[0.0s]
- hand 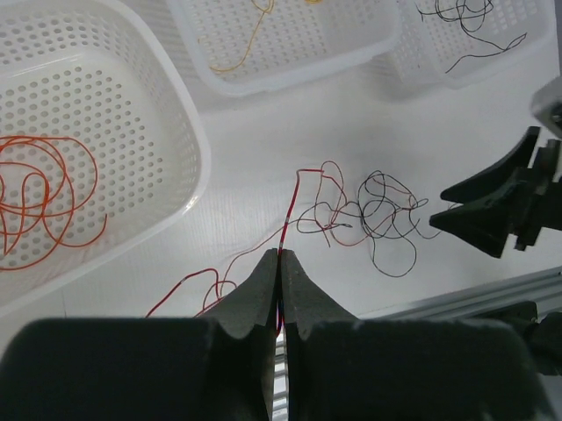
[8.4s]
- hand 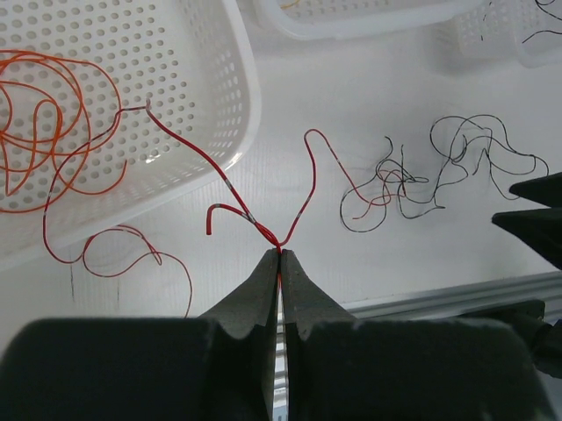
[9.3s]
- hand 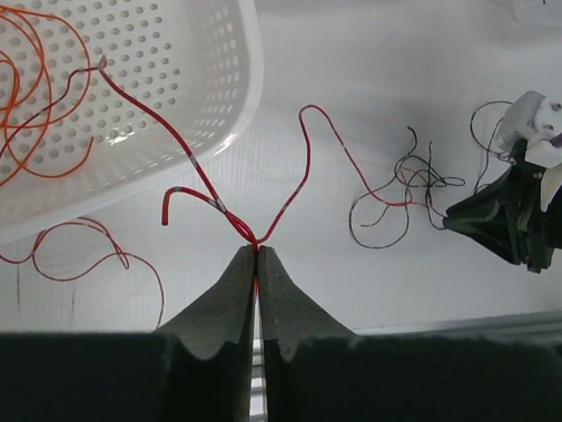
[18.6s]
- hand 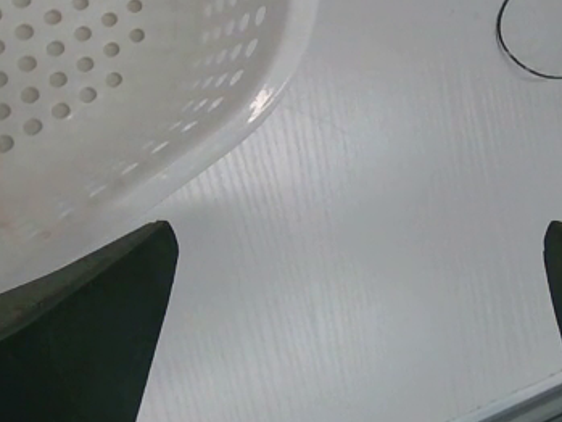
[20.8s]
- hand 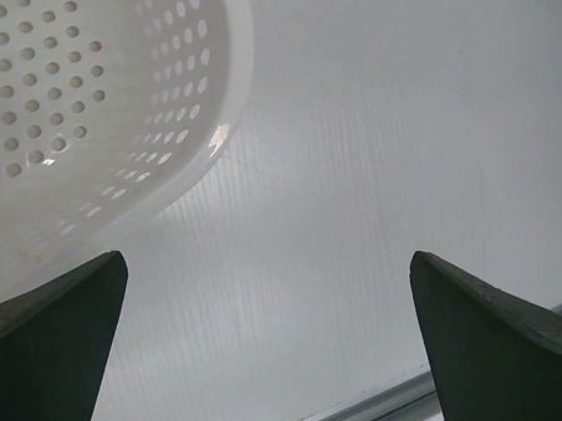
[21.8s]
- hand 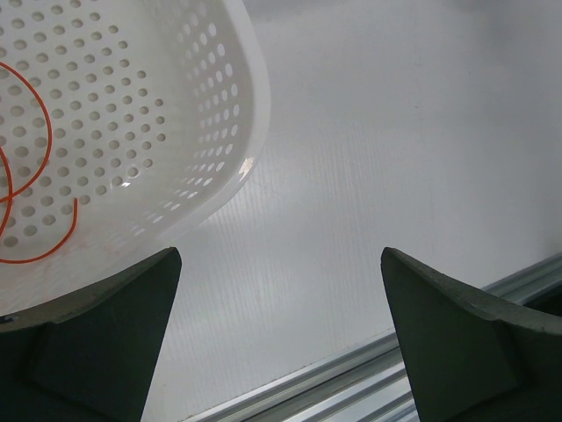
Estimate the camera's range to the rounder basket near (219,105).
0.219 metres

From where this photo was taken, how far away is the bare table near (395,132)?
0.345 metres

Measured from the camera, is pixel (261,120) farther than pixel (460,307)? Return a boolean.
true

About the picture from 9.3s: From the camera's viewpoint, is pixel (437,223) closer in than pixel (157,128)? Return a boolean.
false

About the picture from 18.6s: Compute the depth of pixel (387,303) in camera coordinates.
0.317 metres

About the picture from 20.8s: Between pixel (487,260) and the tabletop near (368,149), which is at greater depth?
pixel (487,260)

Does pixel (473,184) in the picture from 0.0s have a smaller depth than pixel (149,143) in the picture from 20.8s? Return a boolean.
false

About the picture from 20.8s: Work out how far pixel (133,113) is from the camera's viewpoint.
0.248 metres

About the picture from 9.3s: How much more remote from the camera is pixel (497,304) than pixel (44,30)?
0.228 metres

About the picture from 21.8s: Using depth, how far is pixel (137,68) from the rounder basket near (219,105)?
0.071 metres

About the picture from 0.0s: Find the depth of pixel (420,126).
0.541 metres

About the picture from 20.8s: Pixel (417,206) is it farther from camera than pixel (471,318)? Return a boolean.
true

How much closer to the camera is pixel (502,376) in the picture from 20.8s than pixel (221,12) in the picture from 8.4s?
0.192 metres

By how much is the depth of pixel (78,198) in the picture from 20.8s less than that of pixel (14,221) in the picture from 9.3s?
0.051 metres

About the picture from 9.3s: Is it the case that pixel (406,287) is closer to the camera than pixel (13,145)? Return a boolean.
false

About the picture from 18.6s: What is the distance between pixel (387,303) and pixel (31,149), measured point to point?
0.176 metres

